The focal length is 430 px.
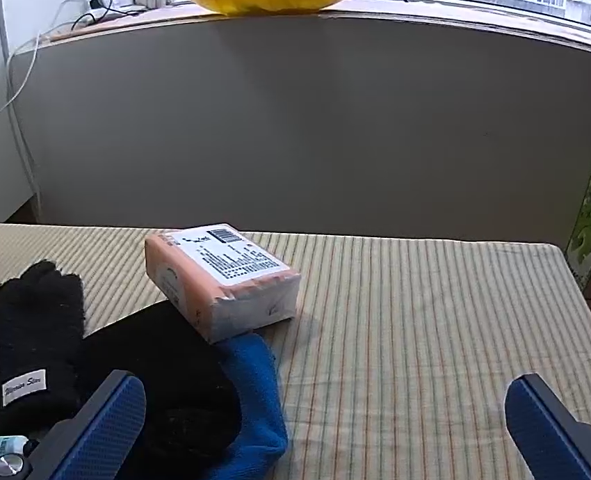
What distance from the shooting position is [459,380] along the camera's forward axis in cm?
27.6

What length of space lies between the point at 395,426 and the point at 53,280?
1.033 ft

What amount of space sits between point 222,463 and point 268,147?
562mm

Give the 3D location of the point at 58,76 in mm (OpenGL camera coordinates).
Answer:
(-450, 307, -679)

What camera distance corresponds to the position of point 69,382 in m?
0.264

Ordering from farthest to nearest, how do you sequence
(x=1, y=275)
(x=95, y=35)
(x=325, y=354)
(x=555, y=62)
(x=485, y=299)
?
(x=95, y=35)
(x=555, y=62)
(x=1, y=275)
(x=485, y=299)
(x=325, y=354)

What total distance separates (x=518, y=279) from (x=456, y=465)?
20.1 cm

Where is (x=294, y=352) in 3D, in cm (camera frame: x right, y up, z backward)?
(-0.1, -8.2, -30.7)

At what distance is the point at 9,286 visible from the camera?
13.17 inches

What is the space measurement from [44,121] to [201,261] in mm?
661

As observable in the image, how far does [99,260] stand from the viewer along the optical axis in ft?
1.344

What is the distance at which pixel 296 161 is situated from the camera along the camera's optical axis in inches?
28.02

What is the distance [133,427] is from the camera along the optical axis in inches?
3.89

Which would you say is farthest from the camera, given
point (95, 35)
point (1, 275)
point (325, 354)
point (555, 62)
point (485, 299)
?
point (95, 35)

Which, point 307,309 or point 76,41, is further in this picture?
point 76,41

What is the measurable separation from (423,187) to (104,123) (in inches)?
23.04

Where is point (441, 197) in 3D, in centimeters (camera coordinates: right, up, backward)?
(25.1, 7.5, -70.7)

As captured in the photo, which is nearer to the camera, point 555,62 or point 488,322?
point 488,322

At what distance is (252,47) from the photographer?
61.7cm

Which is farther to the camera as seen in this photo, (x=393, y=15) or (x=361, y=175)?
(x=361, y=175)

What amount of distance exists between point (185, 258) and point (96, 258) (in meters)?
0.162

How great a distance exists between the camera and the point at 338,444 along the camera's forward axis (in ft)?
0.797

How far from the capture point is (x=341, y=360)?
30.0cm
